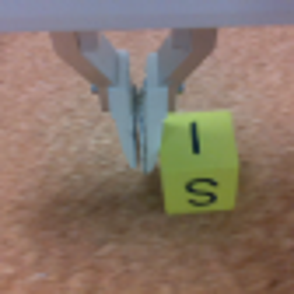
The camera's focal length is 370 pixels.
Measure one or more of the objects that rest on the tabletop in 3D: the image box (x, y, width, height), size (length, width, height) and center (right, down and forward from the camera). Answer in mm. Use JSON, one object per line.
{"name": "yellow letter cube", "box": [161, 112, 77, 102], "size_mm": [35, 34, 36], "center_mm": [25, 8, 180]}

